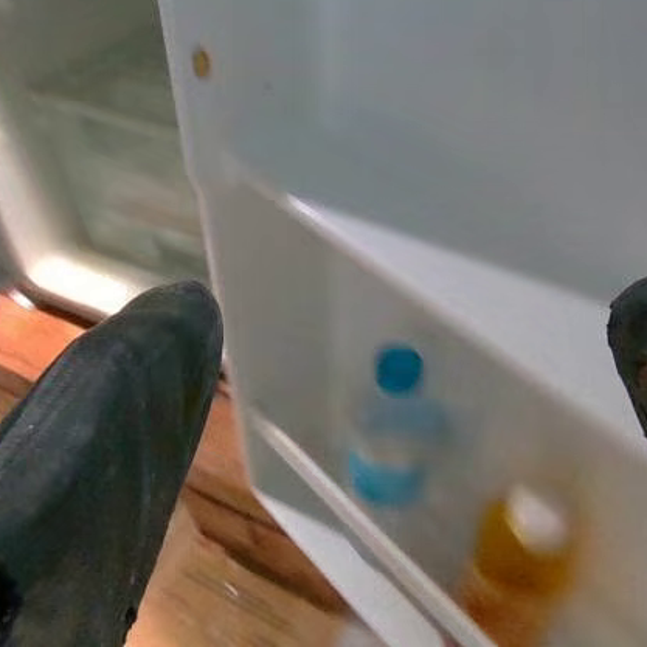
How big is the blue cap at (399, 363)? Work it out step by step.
Real span ≈ 2.8 cm
Endpoints: (399, 345), (399, 393)
Span in pixels = 393 - 345 = 48 px
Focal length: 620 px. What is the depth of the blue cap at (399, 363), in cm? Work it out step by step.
Depth = focal length × real span / span in pixels = 620 × 2.8 / 48 = 36.2 cm
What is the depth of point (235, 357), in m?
0.44
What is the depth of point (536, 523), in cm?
33.5
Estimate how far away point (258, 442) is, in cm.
48.3
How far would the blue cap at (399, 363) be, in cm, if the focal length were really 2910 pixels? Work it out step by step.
Depth = focal length × real span / span in pixels = 2910 × 2.8 / 48 = 169.7 cm
